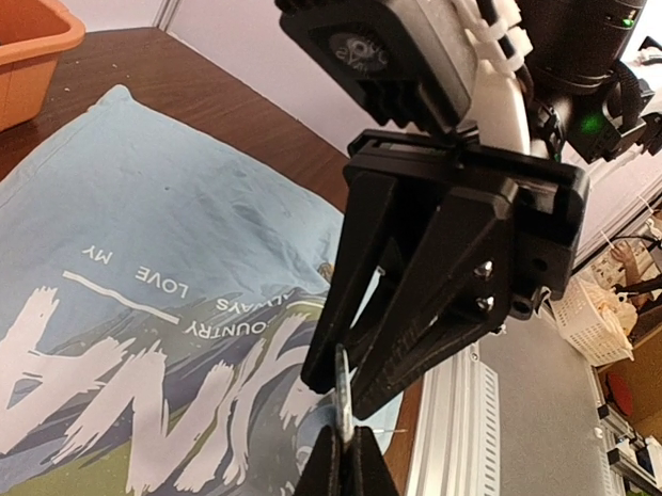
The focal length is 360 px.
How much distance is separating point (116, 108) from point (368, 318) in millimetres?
396

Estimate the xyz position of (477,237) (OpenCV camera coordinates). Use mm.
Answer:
(43, -3, 99)

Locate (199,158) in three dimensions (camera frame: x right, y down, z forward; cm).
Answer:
(-15.2, -10.3, 38.6)

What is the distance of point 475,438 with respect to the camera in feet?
1.076

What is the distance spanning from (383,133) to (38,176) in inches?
11.65

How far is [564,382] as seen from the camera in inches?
21.19

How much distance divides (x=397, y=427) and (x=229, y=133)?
0.410 metres

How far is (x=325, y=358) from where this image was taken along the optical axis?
0.120m

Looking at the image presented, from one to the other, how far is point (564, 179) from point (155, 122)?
42.6 centimetres

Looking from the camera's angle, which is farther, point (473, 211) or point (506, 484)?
point (506, 484)

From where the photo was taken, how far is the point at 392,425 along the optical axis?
0.288m

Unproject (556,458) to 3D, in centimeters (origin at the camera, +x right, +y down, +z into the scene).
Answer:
(31.7, 29.6, 37.6)

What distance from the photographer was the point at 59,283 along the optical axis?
20.6cm

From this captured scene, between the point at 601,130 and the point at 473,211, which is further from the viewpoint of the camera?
the point at 601,130

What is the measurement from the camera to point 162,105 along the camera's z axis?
41.9cm

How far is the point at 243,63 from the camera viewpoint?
64.6cm

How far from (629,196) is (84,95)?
915 mm

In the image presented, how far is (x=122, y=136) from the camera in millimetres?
336

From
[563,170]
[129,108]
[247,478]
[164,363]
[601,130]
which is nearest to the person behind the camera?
[563,170]

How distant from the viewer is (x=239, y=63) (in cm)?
64.7

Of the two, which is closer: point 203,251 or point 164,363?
point 164,363

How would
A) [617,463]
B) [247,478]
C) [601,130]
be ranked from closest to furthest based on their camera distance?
[601,130] < [247,478] < [617,463]

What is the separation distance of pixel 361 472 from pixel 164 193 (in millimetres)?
323
